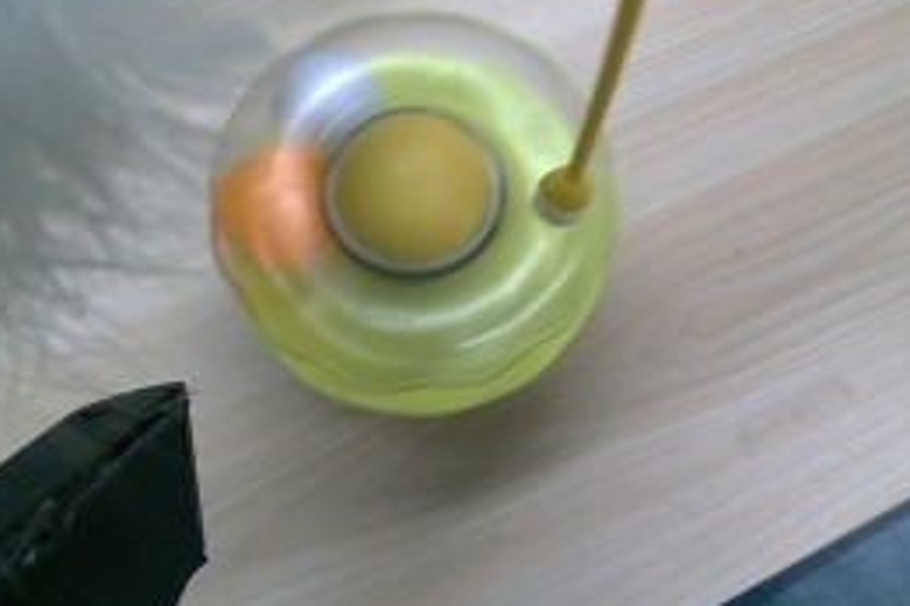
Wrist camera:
I'd like to know the width of the dull yellow ball. (in centimetres) 3.3
How much distance separates the camera from the dull yellow ball? (in centimetres) 15.3
